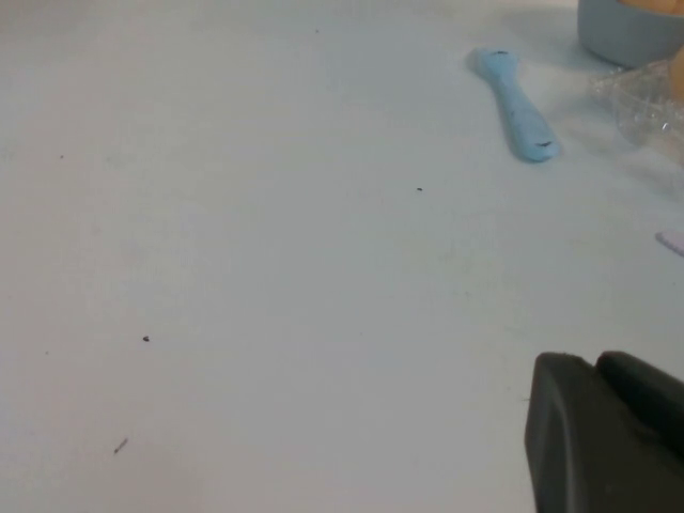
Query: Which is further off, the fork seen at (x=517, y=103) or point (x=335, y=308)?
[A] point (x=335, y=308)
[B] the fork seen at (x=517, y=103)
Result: B
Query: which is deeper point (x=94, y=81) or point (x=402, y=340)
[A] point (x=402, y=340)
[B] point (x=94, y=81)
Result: B
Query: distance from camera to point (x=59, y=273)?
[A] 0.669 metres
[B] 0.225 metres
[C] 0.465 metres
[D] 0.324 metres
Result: D
